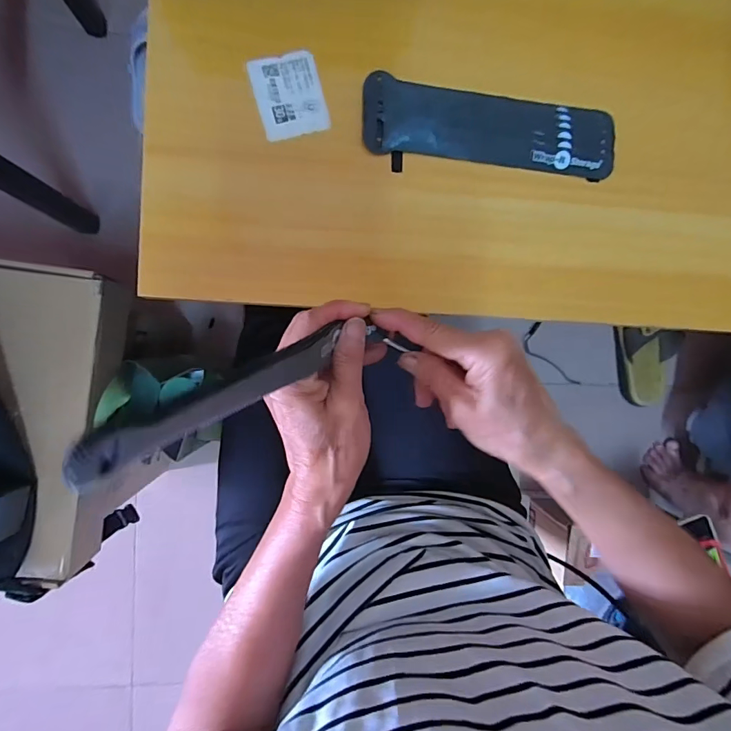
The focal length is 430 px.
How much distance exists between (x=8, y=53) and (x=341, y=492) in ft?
3.267

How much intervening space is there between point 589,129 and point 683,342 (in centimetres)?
69.9

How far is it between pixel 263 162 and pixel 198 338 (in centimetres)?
55.4

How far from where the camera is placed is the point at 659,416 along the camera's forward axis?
0.897 m

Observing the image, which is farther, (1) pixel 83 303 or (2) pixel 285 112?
(1) pixel 83 303

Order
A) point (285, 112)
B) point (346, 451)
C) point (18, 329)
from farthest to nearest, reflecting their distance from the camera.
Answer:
point (18, 329), point (285, 112), point (346, 451)

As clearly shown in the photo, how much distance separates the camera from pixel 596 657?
254 millimetres

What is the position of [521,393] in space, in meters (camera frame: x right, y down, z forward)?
(0.090, 0.016, 0.246)

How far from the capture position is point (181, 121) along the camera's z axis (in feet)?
0.971

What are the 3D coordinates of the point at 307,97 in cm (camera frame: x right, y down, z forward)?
(-4.3, -19.9, 31.7)

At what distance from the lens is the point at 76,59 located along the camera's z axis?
30.37 inches

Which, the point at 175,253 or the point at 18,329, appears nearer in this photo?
the point at 175,253

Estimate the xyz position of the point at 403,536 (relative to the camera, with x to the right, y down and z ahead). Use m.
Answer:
(0.032, 0.145, 0.363)

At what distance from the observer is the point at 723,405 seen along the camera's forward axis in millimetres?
780

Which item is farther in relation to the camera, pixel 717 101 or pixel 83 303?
pixel 83 303

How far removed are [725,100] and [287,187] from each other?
37.3 cm

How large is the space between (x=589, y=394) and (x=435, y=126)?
2.416 ft

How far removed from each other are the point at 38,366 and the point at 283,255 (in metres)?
0.300

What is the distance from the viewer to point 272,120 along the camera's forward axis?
1.027 feet

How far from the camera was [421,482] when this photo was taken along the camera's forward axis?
0.430 meters

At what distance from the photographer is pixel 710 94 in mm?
361

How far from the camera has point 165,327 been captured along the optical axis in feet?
2.108

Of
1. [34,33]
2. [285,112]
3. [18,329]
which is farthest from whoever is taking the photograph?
[34,33]
